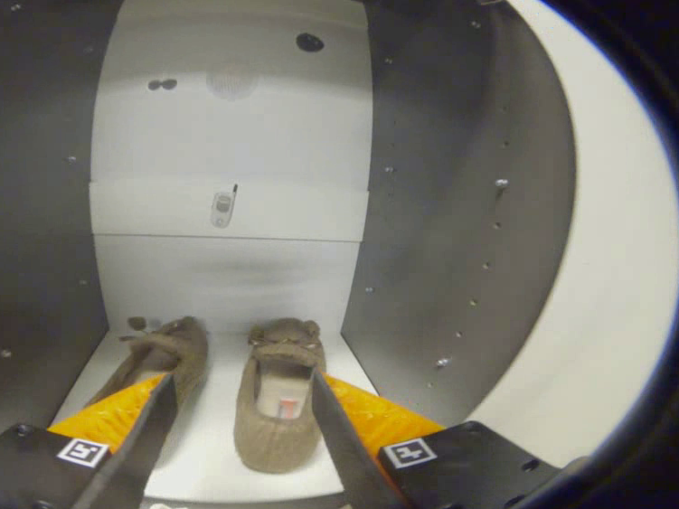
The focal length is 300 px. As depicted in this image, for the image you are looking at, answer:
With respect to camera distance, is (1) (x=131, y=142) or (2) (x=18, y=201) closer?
(2) (x=18, y=201)

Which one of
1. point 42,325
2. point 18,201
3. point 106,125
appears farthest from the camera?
point 106,125

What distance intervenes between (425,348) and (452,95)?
24.4cm

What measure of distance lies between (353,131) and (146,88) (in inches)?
10.45

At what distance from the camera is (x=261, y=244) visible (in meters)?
0.353

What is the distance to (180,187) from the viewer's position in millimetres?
299

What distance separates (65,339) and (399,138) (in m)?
0.434

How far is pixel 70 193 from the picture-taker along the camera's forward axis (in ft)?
0.694

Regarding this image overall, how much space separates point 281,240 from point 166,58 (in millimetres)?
314

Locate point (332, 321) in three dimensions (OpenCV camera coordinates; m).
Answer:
(-0.008, 0.112, 0.426)

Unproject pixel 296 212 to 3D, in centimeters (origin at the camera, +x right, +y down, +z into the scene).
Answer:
(-5.1, -5.8, 35.5)

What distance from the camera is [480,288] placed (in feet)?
0.626

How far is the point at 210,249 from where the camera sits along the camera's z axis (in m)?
0.333

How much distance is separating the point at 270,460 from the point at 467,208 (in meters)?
0.255

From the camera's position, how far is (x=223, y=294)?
0.358m

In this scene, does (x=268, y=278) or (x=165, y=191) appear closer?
(x=165, y=191)

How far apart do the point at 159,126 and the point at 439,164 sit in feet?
0.994

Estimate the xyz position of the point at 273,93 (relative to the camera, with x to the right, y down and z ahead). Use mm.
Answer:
(-65, -225, 304)

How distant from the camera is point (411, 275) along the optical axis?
0.279 meters

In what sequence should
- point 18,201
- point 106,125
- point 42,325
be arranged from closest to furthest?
point 18,201
point 42,325
point 106,125

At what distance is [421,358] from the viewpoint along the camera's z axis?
245mm

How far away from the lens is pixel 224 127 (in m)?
0.297

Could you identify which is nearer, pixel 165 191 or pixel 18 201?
pixel 18 201
